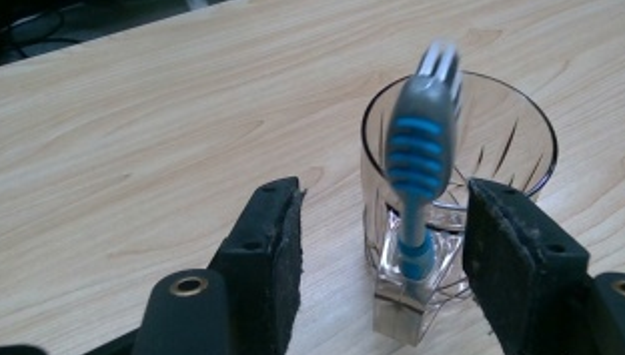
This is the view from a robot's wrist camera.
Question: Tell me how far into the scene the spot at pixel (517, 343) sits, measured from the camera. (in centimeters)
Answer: 7.5 centimeters

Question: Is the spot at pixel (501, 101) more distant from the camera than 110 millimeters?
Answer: yes

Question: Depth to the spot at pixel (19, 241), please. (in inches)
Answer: 10.8 inches

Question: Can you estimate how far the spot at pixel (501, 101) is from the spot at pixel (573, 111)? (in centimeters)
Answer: 16.4 centimeters

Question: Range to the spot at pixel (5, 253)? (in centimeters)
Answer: 27.0 centimeters

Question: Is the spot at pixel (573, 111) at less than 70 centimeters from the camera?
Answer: yes

